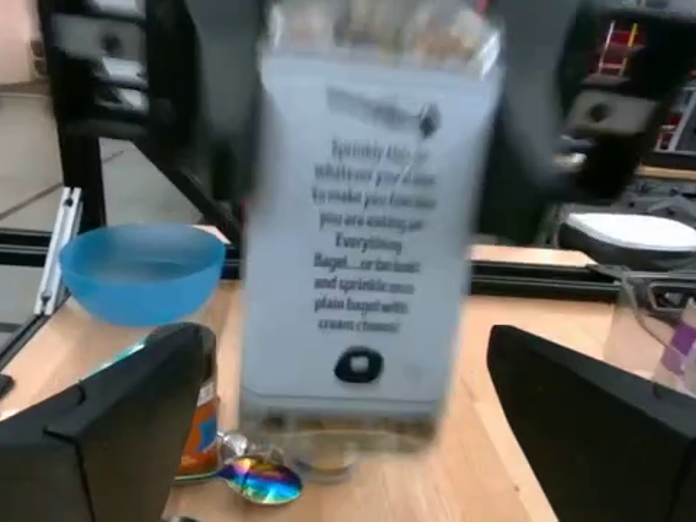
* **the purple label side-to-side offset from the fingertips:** right: 13 inches
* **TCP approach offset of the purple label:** 10 inches
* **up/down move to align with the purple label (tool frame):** down: 6 inches
